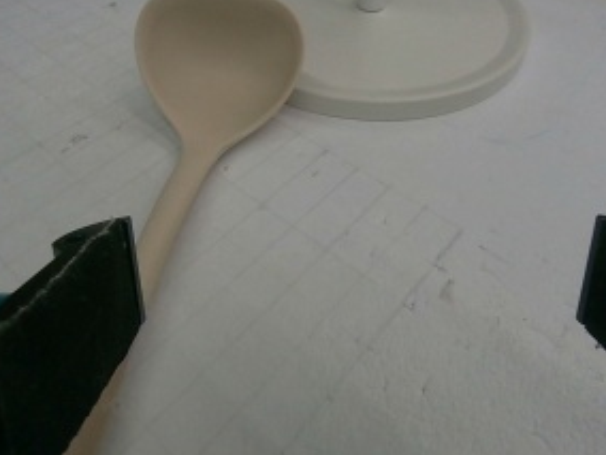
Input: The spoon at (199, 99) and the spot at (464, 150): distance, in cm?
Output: 14.0 centimetres
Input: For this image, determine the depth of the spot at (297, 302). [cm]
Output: 18.4 centimetres
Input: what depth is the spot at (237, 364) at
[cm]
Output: 16.9 centimetres
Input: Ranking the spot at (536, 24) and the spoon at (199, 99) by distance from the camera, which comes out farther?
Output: The spot at (536, 24)
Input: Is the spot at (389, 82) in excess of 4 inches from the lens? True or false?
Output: True
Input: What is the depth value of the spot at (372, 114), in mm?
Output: 247 millimetres
